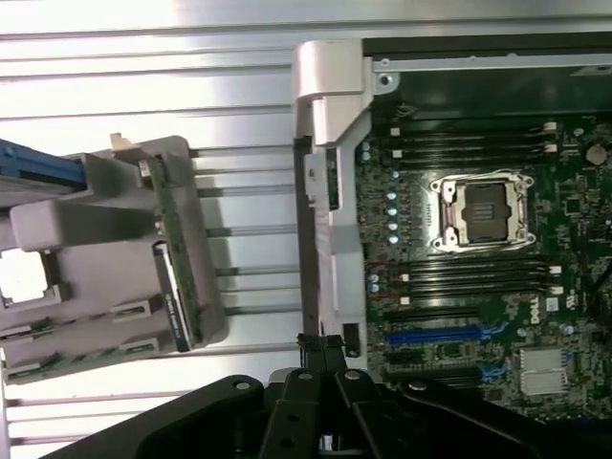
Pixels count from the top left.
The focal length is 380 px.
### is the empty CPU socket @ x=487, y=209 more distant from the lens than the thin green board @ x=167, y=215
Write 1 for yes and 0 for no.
1

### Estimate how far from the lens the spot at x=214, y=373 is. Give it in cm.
38.2 cm

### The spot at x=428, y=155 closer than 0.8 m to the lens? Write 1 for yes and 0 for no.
1

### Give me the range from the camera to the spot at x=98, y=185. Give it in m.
0.335 m

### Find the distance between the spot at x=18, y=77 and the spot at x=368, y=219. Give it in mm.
370 mm

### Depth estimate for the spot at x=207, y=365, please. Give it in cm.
38.2 cm

